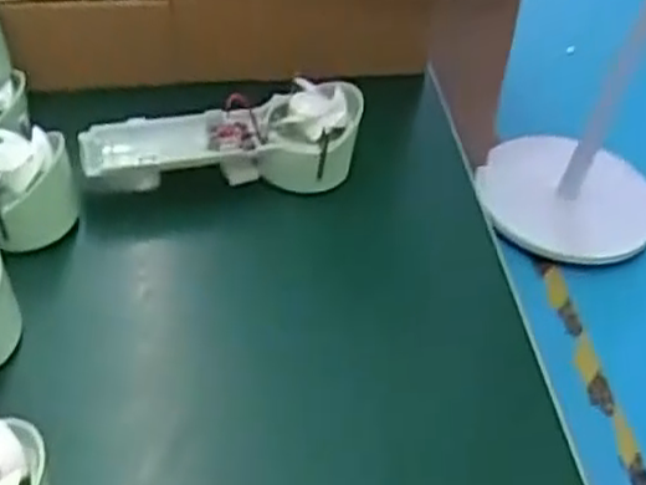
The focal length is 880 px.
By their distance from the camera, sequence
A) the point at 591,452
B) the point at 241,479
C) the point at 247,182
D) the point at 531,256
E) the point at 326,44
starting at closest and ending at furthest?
the point at 241,479, the point at 247,182, the point at 326,44, the point at 591,452, the point at 531,256

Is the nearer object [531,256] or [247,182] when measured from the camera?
[247,182]

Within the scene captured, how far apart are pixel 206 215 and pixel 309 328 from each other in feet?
0.33

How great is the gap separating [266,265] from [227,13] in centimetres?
18.1

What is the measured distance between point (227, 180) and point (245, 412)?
152mm

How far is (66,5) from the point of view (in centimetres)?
55.7

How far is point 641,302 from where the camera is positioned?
1647 millimetres

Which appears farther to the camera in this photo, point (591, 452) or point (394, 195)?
point (591, 452)

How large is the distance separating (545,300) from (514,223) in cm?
26.2

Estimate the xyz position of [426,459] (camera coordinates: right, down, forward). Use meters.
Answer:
(0.062, 0.130, 0.535)

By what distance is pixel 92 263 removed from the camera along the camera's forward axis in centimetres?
52.3

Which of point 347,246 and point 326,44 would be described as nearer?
point 347,246

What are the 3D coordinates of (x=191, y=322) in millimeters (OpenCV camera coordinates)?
(-80, 49, 535)

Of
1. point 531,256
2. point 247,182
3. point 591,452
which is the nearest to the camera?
point 247,182

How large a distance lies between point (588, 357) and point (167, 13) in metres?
1.16

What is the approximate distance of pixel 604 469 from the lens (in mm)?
1494

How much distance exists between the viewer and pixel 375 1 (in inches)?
22.76

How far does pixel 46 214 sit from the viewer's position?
0.50m

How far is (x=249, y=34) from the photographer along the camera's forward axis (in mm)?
644

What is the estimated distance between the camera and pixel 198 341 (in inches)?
20.88

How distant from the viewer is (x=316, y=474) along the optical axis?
0.53 meters

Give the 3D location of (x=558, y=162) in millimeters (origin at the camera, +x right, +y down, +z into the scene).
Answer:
(486, -166, 1898)

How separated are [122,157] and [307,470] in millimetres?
224
